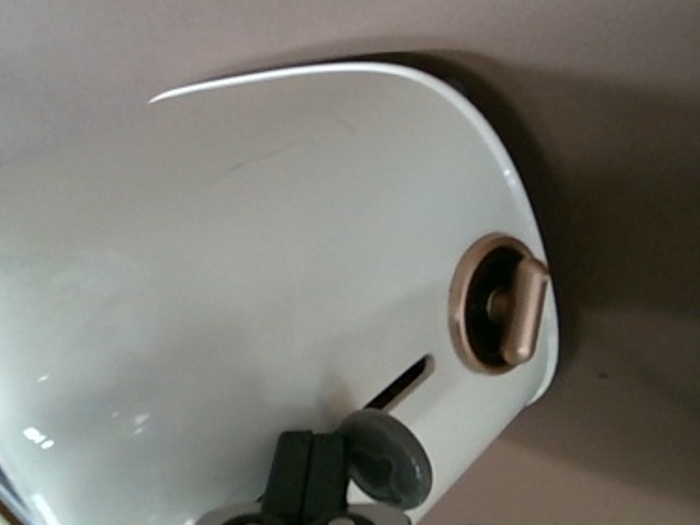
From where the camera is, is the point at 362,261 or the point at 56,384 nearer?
the point at 56,384

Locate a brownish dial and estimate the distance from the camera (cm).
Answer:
(498, 304), 20.0 cm

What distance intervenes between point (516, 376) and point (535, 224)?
0.05m

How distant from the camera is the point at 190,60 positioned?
1.091 ft

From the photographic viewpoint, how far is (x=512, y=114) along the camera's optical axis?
0.720ft

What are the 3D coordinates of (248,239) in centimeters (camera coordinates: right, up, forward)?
(-2.3, 0.6, 16.7)

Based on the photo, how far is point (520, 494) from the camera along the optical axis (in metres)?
0.32

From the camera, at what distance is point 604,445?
0.27 meters

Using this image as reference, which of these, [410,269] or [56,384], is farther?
[410,269]

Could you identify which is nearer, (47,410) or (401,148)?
(47,410)

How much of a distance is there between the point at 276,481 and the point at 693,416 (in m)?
0.16

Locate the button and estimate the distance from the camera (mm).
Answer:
(391, 458), 156 mm

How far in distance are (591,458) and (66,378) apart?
0.20 m

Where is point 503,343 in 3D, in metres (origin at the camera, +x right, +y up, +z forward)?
(0.042, -0.022, 0.198)

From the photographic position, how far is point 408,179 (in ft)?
0.62

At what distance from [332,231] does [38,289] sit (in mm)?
67

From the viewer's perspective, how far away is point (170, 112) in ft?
0.77

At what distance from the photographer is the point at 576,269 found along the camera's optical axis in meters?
0.23

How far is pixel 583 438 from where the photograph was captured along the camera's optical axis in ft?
0.89
